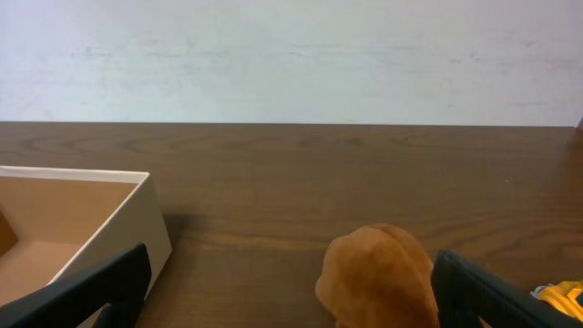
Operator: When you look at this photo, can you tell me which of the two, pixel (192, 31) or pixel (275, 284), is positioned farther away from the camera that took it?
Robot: pixel (192, 31)
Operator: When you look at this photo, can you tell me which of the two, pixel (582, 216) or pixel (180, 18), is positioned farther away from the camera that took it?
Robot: pixel (180, 18)
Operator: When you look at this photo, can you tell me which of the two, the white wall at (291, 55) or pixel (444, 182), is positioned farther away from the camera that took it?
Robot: white wall at (291, 55)
